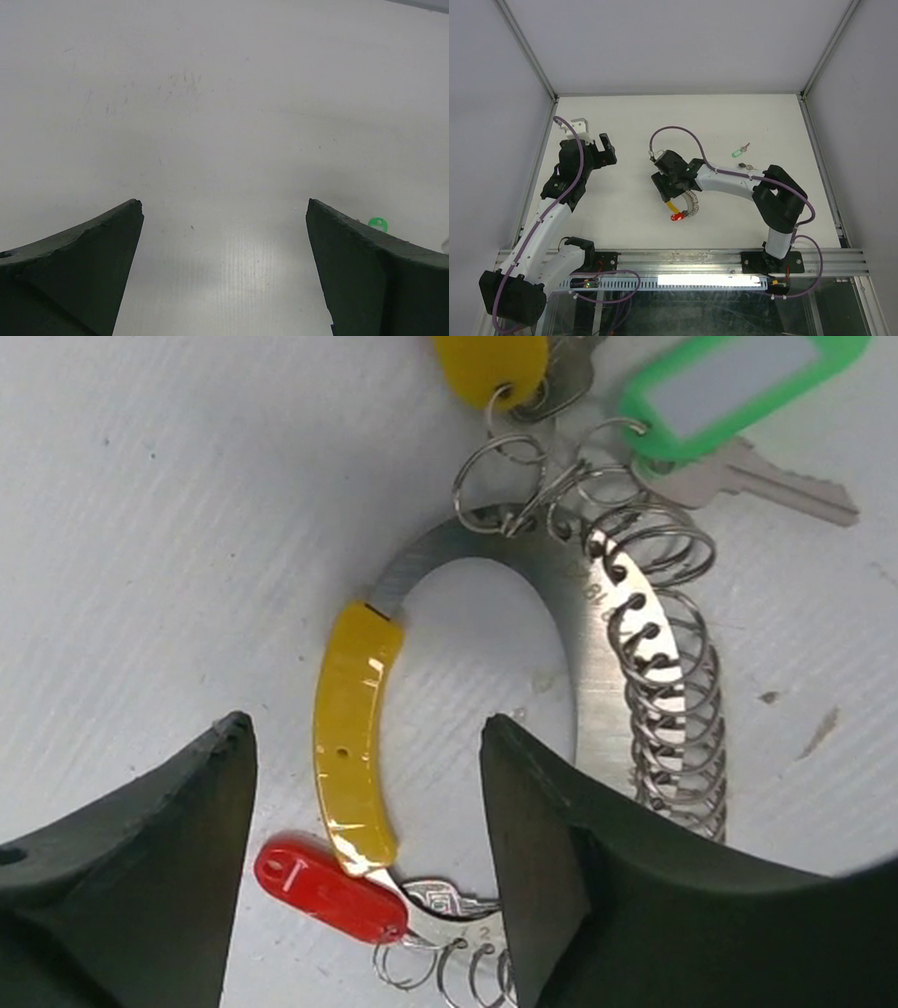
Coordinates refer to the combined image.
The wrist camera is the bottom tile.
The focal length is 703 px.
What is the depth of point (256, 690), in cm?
18.8
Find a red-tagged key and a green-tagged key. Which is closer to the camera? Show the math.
Red-tagged key: at (329, 889), depth ≈ 20.5 cm
Green-tagged key: at (741, 362), depth ≈ 13.9 cm
Depths: 13.9 < 20.5
Closer: green-tagged key
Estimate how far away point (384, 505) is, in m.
0.165
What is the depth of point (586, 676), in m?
0.173
